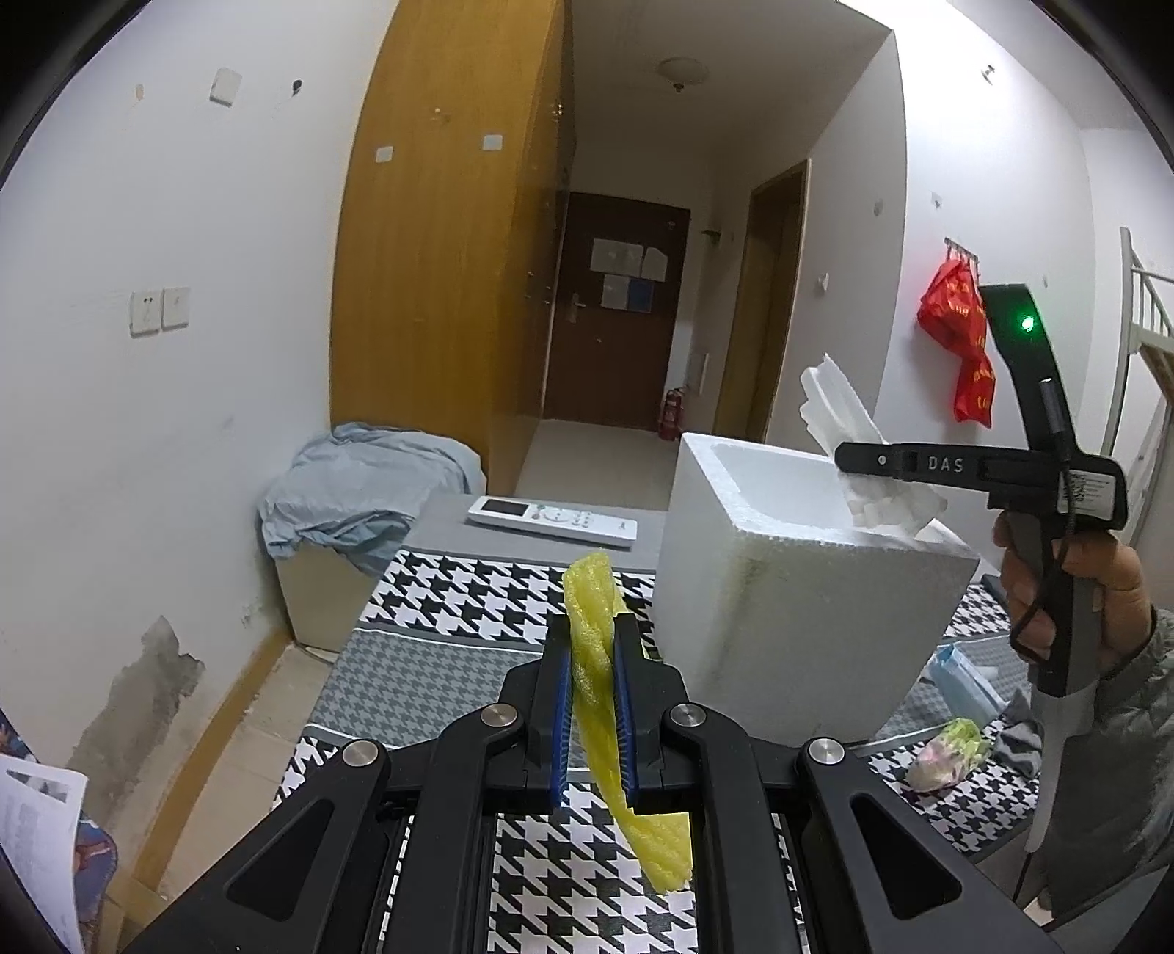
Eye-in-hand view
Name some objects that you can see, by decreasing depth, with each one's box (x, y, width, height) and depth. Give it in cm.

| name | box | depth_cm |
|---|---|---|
| red fire extinguisher | [659, 388, 24, 52] | 380.5 |
| brown door | [544, 193, 146, 236] | 354.5 |
| brown door | [714, 164, 92, 279] | 254.0 |
| wooden wardrobe | [330, 0, 244, 494] | 110.7 |
| light blue cloth | [259, 423, 227, 155] | 106.7 |
| white styrofoam box | [274, 542, 103, 110] | 105.6 |
| white remote control | [468, 496, 170, 52] | 50.5 |
| gray cloth | [309, 629, 230, 119] | 27.5 |
| white tissue | [800, 354, 147, 183] | 25.7 |
| white styrofoam box | [654, 434, 324, 312] | 20.9 |

